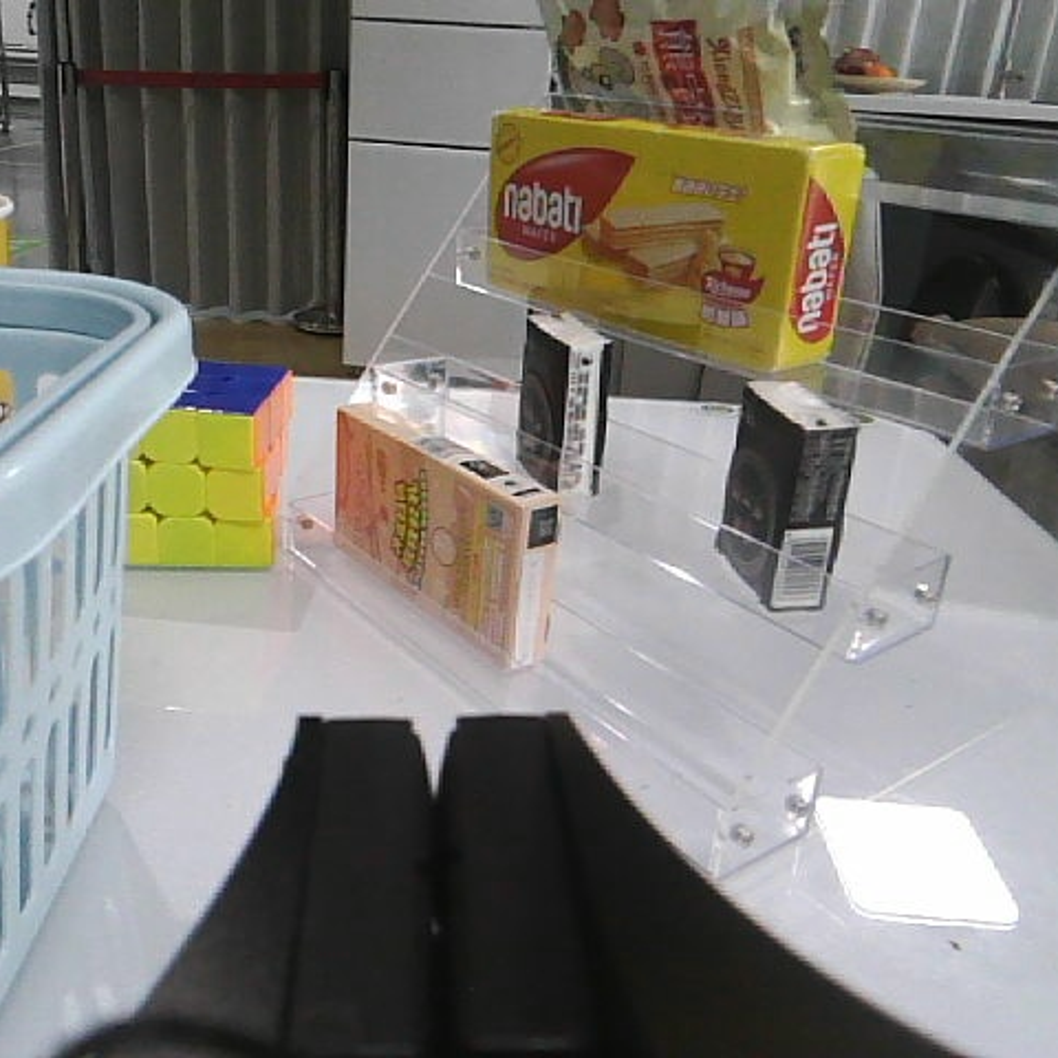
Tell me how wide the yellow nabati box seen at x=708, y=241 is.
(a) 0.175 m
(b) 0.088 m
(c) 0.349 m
b
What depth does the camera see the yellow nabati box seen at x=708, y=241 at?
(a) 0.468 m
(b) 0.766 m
a
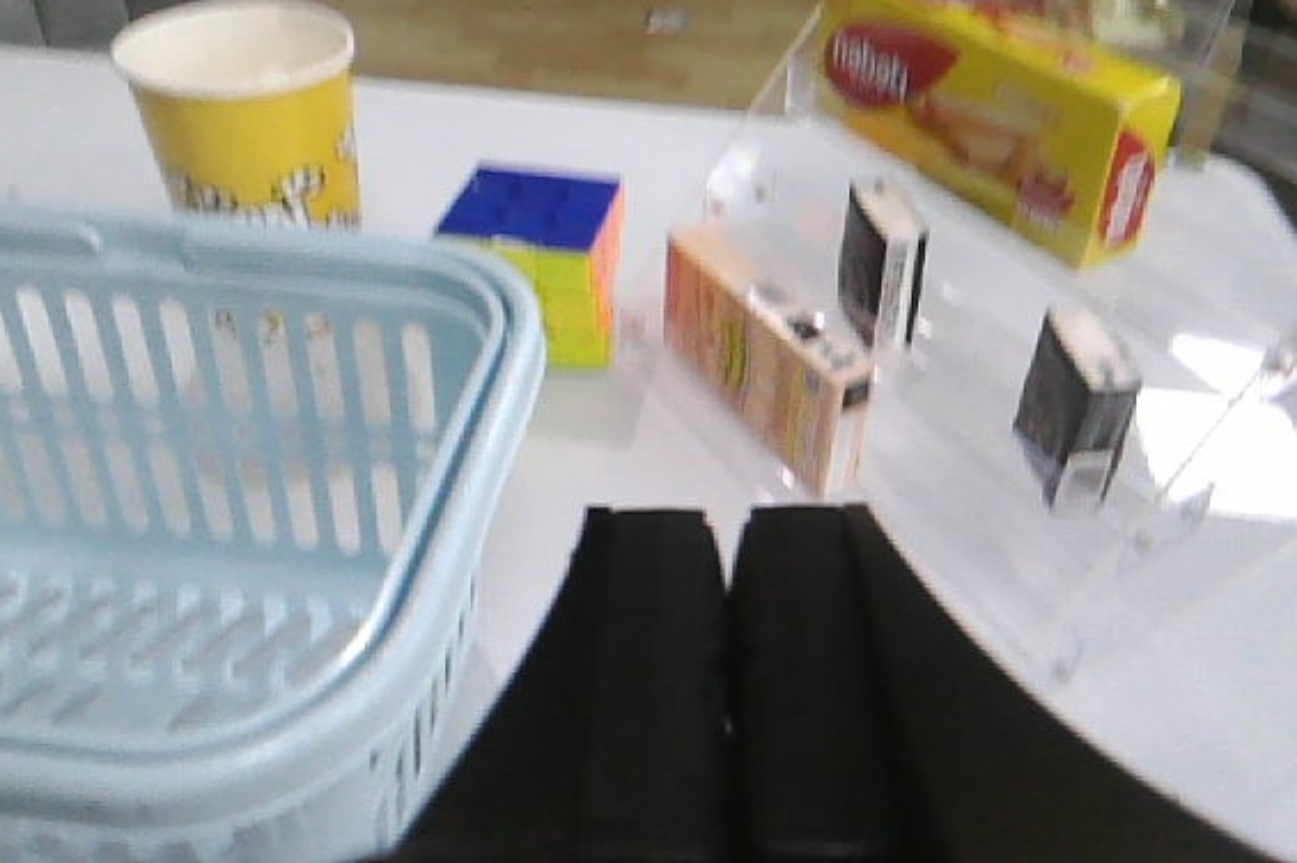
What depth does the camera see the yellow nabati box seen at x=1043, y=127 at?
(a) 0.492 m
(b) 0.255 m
a
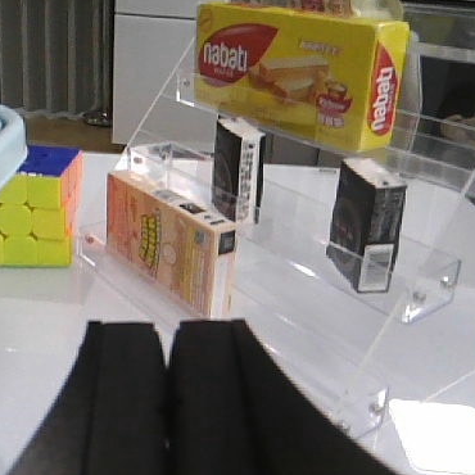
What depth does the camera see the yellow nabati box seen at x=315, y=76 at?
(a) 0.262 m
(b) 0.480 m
b
